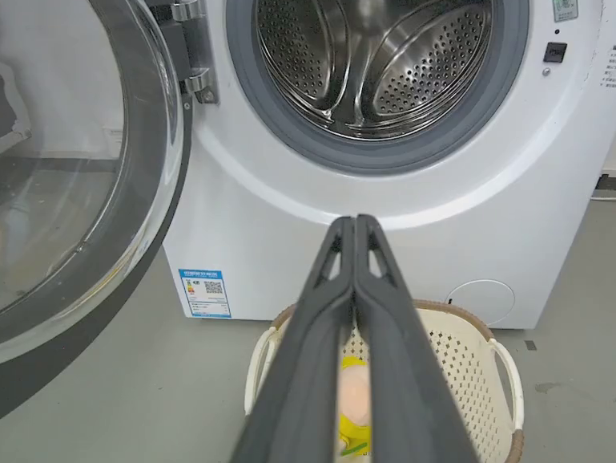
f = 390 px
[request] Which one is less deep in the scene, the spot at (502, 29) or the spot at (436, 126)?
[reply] spot at (502, 29)
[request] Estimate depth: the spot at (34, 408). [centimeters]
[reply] 63.8
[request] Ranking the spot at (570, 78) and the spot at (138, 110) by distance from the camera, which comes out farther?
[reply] spot at (570, 78)
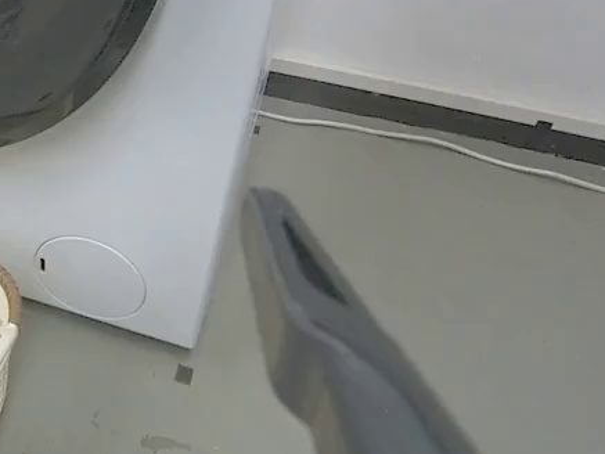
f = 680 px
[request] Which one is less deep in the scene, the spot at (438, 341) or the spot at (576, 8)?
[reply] spot at (438, 341)
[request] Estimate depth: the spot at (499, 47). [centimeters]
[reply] 101.9
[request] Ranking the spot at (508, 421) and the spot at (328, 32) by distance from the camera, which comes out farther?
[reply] spot at (328, 32)
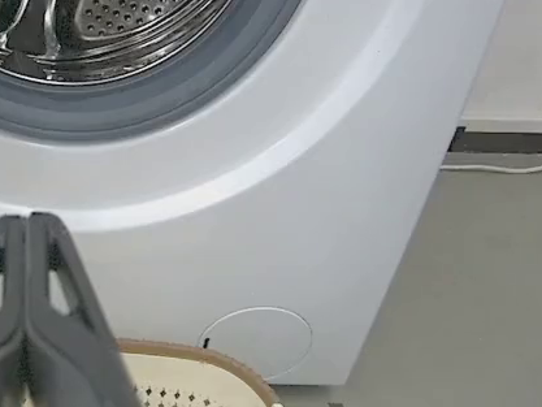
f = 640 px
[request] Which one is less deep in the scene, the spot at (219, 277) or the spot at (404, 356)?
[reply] spot at (219, 277)
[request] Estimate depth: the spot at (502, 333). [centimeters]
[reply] 91.5
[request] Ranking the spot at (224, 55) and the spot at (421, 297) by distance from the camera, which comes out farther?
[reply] spot at (421, 297)
